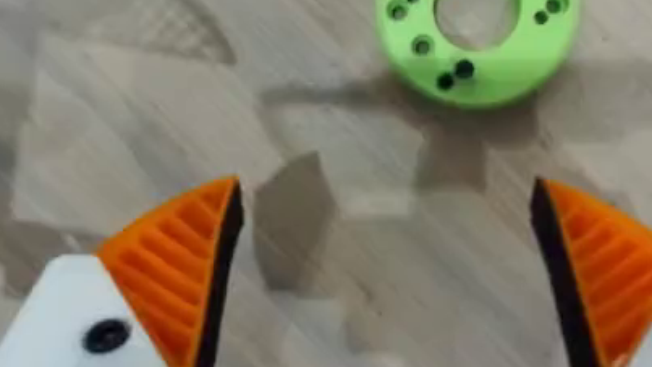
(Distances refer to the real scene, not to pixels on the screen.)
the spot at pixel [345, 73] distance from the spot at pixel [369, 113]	2.2 cm
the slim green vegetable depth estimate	can't see any slim green vegetable
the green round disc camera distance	26.9 cm
